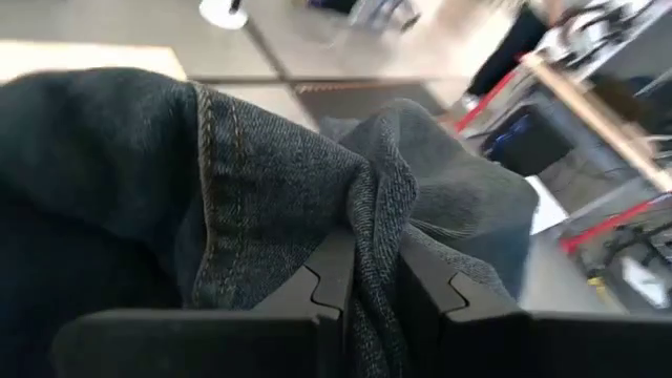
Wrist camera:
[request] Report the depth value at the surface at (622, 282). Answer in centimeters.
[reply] The camera is 236.8 centimeters from the surface at (622, 282).
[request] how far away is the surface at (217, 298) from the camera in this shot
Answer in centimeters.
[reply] The camera is 11.1 centimeters from the surface at (217, 298).
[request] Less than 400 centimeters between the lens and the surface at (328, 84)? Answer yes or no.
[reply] yes
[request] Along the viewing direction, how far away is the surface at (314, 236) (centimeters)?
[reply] Somewhere near 11.7 centimeters.
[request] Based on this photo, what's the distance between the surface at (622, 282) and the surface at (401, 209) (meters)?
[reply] That's roughly 3.092 meters.
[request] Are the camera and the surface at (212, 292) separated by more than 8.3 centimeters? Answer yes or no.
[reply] yes
